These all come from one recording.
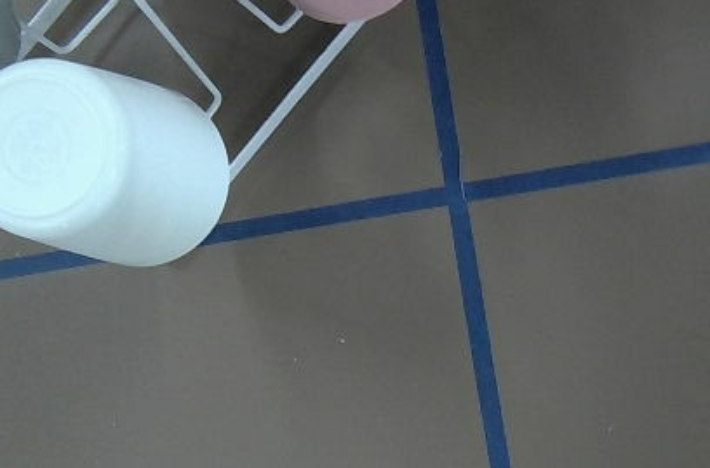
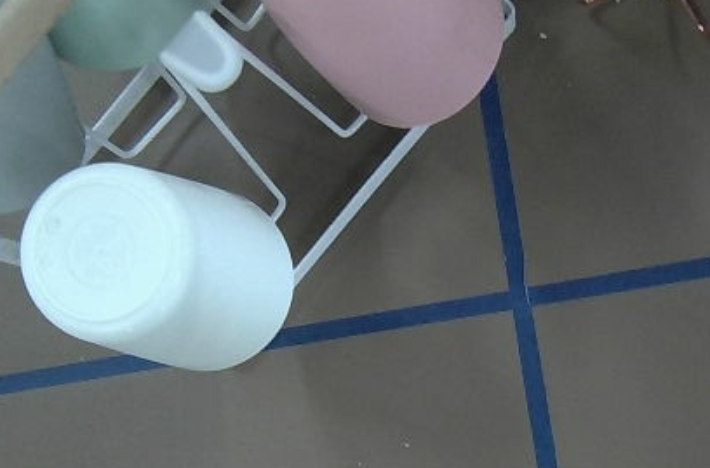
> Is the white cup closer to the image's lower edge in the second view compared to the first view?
yes
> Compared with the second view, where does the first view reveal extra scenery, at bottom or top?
bottom
